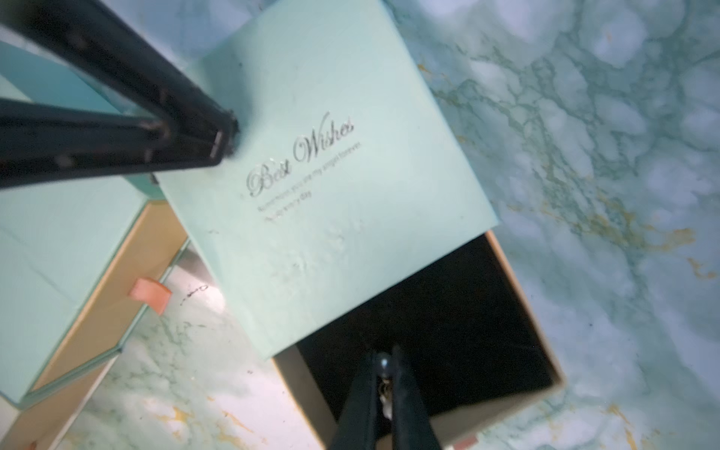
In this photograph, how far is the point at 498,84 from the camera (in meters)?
0.110

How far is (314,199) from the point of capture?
0.083 meters

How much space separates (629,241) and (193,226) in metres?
0.178

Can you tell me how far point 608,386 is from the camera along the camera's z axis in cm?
11.8

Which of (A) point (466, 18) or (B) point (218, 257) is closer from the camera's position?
(B) point (218, 257)

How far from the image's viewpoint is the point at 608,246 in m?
0.113

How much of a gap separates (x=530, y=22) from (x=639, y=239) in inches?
4.03

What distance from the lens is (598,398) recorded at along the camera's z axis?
0.119 meters

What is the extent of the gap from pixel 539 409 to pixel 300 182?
14.6cm

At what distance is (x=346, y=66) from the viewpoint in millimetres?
80

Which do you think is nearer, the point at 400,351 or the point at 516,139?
the point at 400,351

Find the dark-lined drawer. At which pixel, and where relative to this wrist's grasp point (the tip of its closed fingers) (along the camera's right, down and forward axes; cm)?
(448,311), offset (2.6, -2.1, -0.7)

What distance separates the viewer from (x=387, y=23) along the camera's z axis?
0.256 feet

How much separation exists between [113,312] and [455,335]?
0.138 metres

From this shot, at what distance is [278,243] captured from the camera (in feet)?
0.276

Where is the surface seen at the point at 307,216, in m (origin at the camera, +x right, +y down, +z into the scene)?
(-0.022, -0.001, 0.083)

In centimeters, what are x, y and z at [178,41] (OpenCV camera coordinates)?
(-9.0, -7.6, 11.5)

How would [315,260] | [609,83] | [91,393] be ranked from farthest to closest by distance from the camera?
[91,393], [609,83], [315,260]
